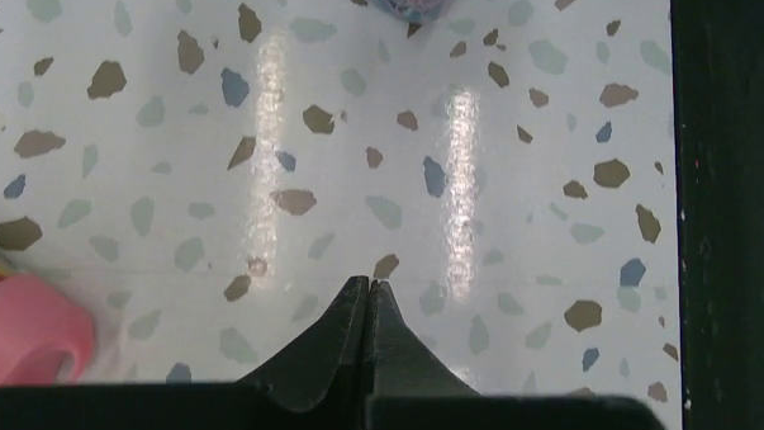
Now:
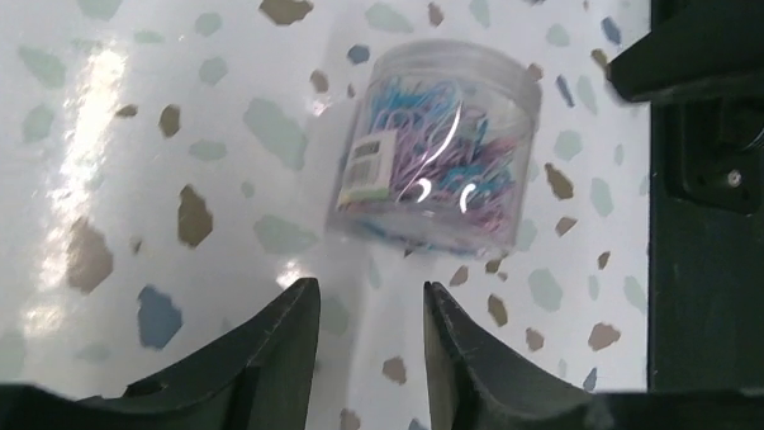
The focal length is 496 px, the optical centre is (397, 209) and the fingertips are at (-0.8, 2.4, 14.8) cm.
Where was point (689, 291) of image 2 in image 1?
[726, 49]
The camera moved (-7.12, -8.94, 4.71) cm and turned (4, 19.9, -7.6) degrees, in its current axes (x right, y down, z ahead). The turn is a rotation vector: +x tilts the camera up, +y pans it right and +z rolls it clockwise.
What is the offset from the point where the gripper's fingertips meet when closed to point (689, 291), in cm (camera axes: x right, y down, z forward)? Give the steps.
In image 1: (726, 49)
Lens distortion: small
Without the rotation = (726, 49) rotated by (-4, -19.9, 7.6) degrees = (527, 134)
Disparity in x = 527 - 689 = -162 px
Pixels from centre = 527 - 397 = 130 px
Depth = (focal length · move right - pixels from centre · move ahead) / disparity = (496 · (-7.12) - 130 · 4.71) / (-162) = (-3531.52 - 612.3) / (-162) = -4143.82 / (-162) = 25.6 cm
Right of the camera ≈ 15.3 cm
Down from the camera ≈ 4.3 cm
From the fingertips = (right, down, depth) - fingertips = (15.3, 4.3, 25.6) - (-0.8, 2.4, 14.8) = (16.1, 1.9, 10.8) cm
If I closed now, would that point be between the fingertips? no
